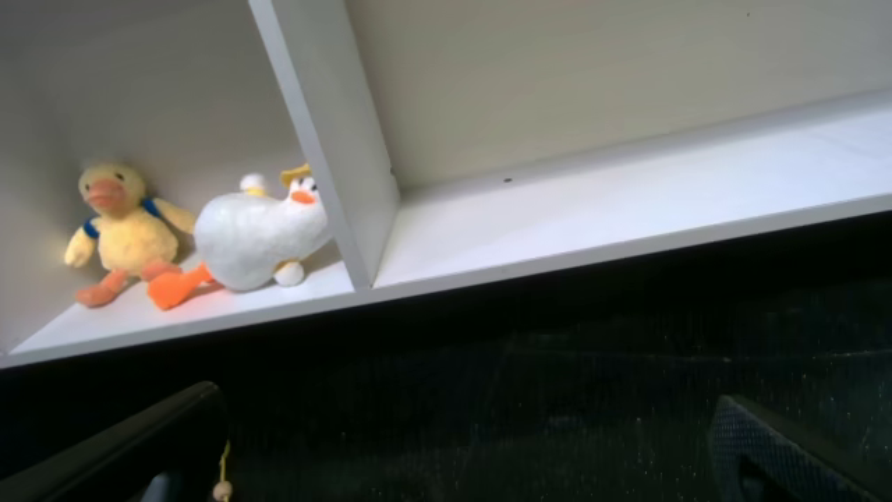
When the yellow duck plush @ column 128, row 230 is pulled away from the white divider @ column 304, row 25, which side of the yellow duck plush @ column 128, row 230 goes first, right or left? left
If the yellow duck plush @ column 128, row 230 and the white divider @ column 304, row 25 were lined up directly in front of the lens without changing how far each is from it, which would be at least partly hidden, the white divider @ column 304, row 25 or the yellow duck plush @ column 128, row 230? the yellow duck plush
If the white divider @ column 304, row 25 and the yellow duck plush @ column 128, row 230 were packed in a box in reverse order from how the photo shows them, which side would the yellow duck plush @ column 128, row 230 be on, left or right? right
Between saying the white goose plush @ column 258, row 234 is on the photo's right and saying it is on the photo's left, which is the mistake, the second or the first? the first
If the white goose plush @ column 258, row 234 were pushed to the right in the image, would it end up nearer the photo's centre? yes
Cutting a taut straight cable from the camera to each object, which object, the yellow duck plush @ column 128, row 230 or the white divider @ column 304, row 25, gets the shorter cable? the white divider
